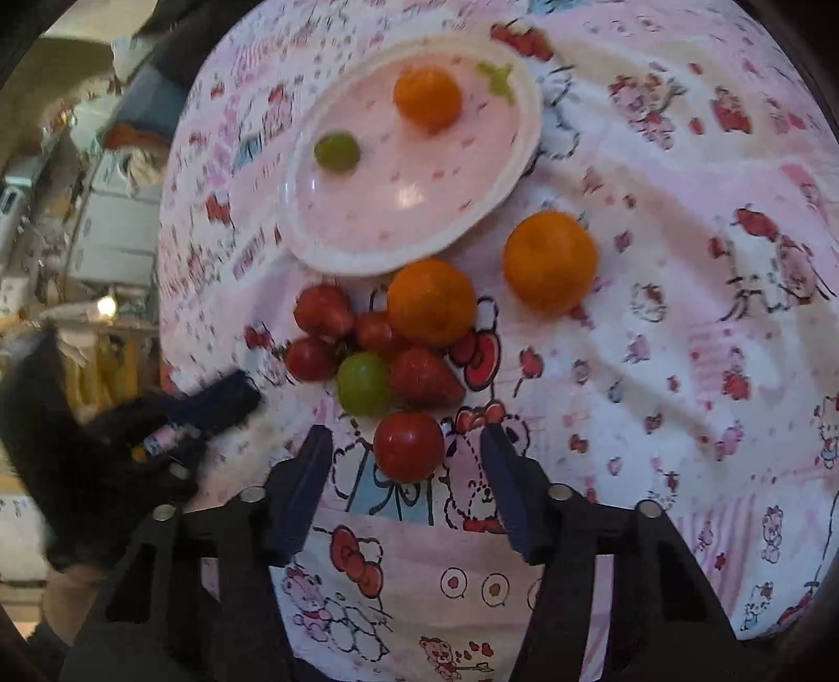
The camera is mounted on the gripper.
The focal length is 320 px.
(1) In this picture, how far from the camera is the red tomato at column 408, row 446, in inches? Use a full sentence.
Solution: The camera sees the red tomato at column 408, row 446 at a depth of 5.3 in.
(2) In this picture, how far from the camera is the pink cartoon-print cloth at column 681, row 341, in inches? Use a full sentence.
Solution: The camera sees the pink cartoon-print cloth at column 681, row 341 at a depth of 3.9 in.
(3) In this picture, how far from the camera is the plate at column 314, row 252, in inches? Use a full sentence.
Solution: The camera sees the plate at column 314, row 252 at a depth of 7.6 in.
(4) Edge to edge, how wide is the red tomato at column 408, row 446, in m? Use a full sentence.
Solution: The width across the red tomato at column 408, row 446 works out to 0.032 m.
